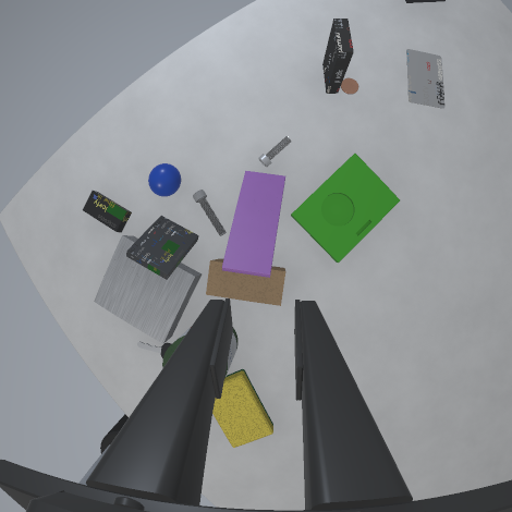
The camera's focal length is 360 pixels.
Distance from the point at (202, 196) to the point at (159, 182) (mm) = 53
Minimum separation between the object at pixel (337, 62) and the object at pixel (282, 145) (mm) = 80
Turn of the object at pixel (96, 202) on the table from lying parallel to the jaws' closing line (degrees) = 29
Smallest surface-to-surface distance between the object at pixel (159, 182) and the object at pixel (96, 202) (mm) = 42
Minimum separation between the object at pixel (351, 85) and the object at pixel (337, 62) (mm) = 5
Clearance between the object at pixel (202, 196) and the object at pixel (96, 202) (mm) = 84
